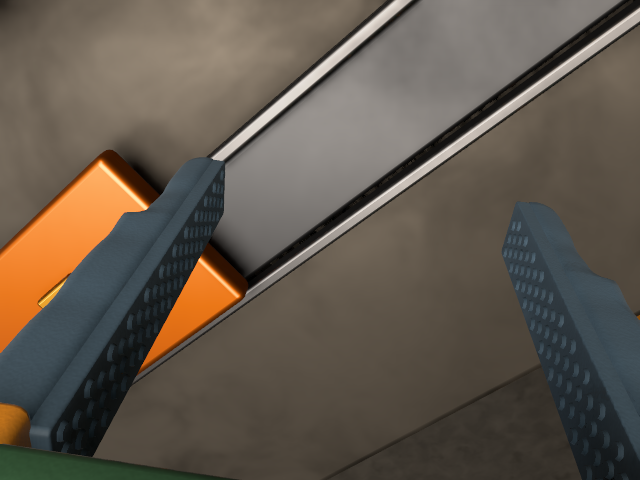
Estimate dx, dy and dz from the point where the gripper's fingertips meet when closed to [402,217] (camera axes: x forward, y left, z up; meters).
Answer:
(0.128, -0.028, 0.002)

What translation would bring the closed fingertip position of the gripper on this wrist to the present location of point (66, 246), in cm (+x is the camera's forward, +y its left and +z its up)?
(11.5, 13.5, -1.3)

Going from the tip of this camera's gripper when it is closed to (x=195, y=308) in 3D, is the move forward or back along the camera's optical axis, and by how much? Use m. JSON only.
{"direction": "forward", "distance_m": 0.127}

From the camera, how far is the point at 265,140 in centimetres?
27.3

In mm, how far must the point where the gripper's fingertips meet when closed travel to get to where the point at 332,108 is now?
109

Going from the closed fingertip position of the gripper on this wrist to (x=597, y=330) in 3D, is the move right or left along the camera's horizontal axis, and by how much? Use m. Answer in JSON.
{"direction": "right", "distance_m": 0.039}

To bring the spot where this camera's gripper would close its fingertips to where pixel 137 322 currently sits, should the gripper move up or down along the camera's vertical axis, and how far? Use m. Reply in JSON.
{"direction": "down", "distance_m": 0.024}

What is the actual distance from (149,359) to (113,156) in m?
0.111

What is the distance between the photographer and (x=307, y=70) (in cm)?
25.1

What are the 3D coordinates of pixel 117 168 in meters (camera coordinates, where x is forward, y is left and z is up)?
(0.265, 0.092, 0.032)

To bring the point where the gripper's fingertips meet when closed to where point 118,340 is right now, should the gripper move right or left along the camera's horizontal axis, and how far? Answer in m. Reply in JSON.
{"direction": "left", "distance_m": 0.047}

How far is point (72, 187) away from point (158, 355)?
0.099 m

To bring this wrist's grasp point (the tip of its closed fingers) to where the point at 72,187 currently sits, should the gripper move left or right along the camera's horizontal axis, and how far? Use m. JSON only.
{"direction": "left", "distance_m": 0.126}

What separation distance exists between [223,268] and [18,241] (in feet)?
0.326

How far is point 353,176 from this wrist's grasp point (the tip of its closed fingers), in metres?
0.113

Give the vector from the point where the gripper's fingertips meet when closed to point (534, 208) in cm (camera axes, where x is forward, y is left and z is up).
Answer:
(-1.1, -4.4, -0.1)

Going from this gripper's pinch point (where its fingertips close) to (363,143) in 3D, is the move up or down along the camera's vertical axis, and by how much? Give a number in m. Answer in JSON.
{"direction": "up", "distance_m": 0.035}

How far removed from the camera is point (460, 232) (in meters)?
0.297

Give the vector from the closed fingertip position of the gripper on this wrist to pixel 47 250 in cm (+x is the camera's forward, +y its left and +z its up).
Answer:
(11.7, 14.5, -1.5)

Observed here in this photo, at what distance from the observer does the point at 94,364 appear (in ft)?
0.294
